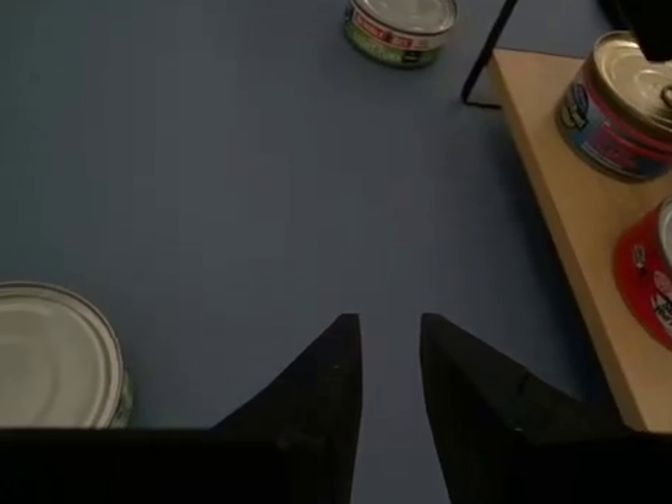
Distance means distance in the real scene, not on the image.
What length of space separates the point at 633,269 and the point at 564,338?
60 mm

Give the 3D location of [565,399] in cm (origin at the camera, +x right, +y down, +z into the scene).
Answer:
(3.2, 2.1, 6.6)

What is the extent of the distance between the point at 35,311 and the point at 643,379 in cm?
26.1

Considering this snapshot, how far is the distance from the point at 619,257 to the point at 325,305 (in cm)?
15.1

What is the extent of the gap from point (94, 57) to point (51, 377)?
0.223 meters

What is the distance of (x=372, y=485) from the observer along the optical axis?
8.13 inches

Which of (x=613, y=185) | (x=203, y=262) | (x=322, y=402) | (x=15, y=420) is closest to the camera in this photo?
(x=322, y=402)

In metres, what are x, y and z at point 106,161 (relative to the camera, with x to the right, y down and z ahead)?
(-0.129, -0.051, 0.268)

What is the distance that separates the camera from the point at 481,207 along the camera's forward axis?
0.305 m

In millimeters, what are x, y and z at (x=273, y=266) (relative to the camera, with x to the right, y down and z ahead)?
(-33, 8, 254)

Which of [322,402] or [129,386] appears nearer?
[322,402]

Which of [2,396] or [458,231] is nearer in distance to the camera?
[2,396]

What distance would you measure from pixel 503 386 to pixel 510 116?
264 mm

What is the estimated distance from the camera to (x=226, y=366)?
0.221m

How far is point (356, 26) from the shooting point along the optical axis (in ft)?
1.134

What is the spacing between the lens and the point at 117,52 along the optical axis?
0.312 meters

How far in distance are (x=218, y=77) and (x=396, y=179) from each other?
0.138 m

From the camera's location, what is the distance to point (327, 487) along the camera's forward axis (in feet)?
0.218

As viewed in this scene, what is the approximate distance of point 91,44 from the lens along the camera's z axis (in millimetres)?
313

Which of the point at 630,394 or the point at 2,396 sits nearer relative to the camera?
the point at 2,396

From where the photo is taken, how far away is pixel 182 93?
1.003 feet

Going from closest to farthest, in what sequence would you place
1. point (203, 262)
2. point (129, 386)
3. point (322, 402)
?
1. point (322, 402)
2. point (129, 386)
3. point (203, 262)

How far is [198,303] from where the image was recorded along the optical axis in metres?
0.235
